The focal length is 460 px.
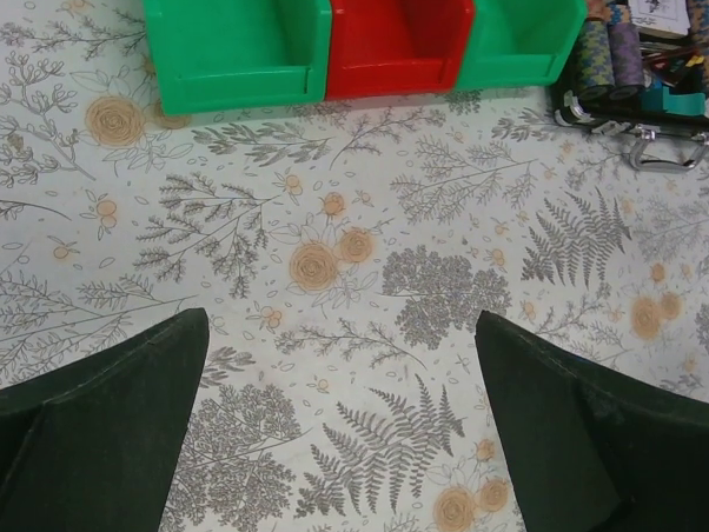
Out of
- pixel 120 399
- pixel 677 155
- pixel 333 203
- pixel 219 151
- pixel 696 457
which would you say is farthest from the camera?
pixel 677 155

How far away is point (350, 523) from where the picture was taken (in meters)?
0.356

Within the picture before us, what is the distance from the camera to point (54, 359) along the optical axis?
301 mm

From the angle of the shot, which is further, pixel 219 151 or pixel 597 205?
pixel 597 205

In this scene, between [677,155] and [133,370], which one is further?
[677,155]

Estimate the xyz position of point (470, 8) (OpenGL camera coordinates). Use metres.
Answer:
(0.090, 0.200, -0.358)

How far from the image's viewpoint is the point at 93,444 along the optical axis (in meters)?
0.082

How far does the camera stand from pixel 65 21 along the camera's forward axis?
1.079ft

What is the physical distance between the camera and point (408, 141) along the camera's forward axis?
41.7 cm

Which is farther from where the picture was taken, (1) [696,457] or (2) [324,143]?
(2) [324,143]

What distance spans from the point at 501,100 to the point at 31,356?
0.453 meters

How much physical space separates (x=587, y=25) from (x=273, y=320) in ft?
1.369

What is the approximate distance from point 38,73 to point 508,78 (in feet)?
1.250

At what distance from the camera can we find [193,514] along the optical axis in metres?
0.319

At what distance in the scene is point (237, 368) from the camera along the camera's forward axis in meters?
0.341

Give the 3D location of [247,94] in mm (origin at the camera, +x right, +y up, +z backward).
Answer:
(-78, 126, -337)

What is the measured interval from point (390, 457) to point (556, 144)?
13.76 inches

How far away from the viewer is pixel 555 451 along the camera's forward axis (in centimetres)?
9.5

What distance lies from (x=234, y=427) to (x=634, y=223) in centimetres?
45.7

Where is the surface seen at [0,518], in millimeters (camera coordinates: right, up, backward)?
(-50, -36, -63)

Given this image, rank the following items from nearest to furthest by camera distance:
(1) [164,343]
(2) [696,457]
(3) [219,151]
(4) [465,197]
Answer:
1. (2) [696,457]
2. (1) [164,343]
3. (3) [219,151]
4. (4) [465,197]

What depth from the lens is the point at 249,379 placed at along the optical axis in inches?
13.52

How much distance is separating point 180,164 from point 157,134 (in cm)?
2.8
